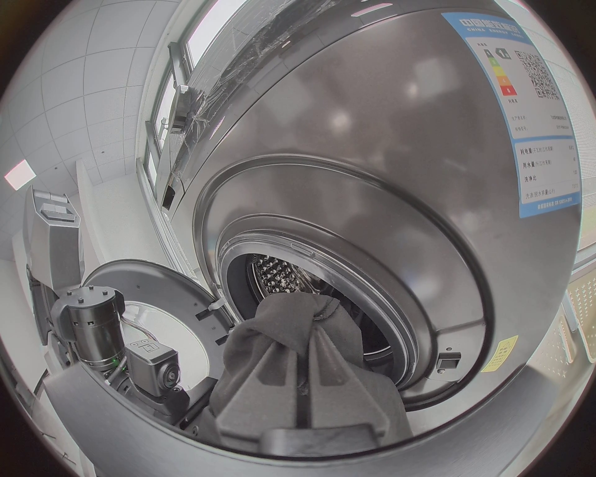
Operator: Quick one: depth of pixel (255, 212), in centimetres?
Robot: 15.5 cm.
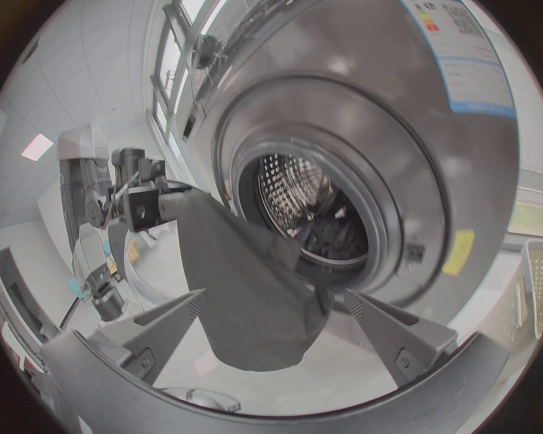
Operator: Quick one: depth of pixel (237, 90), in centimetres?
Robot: 15.2 cm.
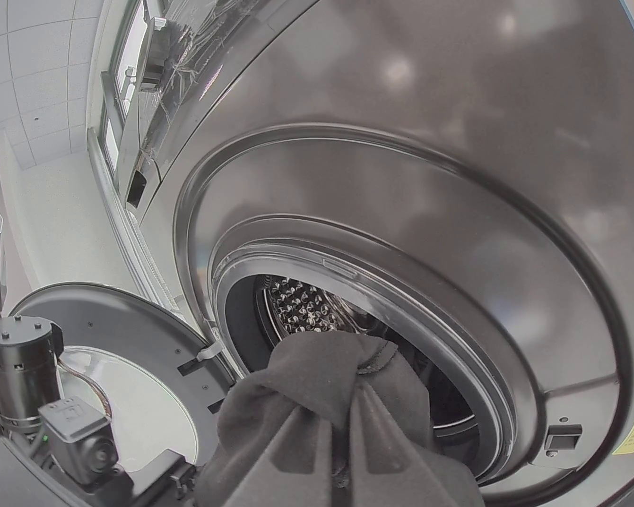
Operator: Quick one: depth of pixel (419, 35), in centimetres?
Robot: 5.8 cm.
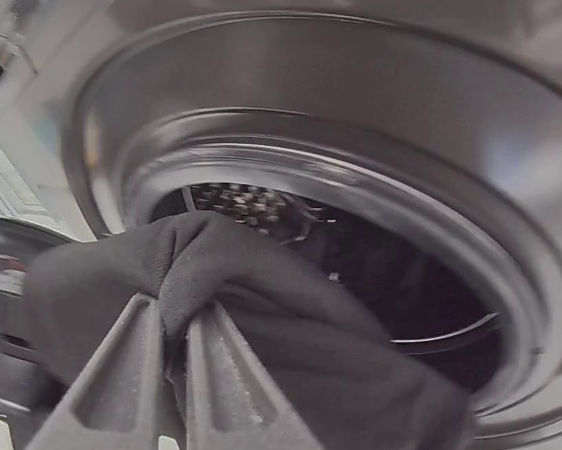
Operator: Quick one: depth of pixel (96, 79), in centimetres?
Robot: 17.5 cm.
